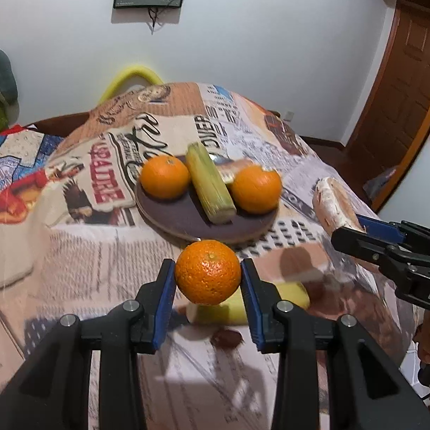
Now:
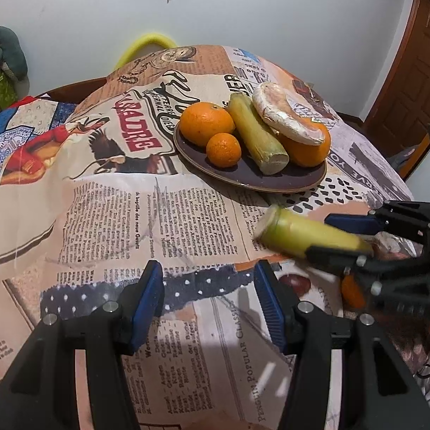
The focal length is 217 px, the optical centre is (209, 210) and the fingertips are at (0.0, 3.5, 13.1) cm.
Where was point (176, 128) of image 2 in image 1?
[138, 180]
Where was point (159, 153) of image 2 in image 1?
[120, 206]
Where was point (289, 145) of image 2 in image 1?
[237, 197]
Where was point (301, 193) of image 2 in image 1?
[249, 240]
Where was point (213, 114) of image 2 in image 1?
[167, 169]
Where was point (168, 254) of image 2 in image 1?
[122, 298]
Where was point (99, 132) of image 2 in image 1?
[71, 183]
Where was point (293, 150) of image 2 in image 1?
[241, 201]
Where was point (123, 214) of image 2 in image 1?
[88, 262]
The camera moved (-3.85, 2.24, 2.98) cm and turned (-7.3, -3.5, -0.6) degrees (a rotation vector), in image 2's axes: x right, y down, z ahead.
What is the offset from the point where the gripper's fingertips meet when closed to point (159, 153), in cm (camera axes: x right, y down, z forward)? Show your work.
In image 1: (120, 206)
Lens distortion: too large to triangulate
Depth by eye ~ 22.2 cm
Right of the camera ~ -5.4 cm
Down from the camera ~ -6.1 cm
Offset = (right, down, depth) - fingertips = (-5.4, -6.1, 22.2) - (0.0, 3.5, 13.1) = (-5.4, -9.6, 9.1) cm
If I closed now, would that point be between the fingertips? no
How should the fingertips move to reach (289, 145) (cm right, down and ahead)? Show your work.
In image 1: (237, 197)
Lens distortion: too large to triangulate
Depth by eye ~ 22.7 cm
Right of the camera ~ 9.0 cm
Down from the camera ~ -7.3 cm
Offset = (right, down, depth) - fingertips = (9.0, -7.3, 22.7) - (0.0, 3.5, 13.1) = (9.0, -10.8, 9.6) cm
If I closed now, would that point be between the fingertips? no
